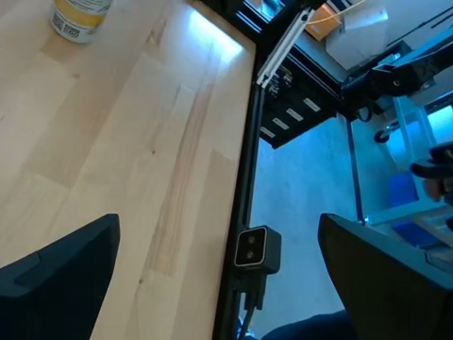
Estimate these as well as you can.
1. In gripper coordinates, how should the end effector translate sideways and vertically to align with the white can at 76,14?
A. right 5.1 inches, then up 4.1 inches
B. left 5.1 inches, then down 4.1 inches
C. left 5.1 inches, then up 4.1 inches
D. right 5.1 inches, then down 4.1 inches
C
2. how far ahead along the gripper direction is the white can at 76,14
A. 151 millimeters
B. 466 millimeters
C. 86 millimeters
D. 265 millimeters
D
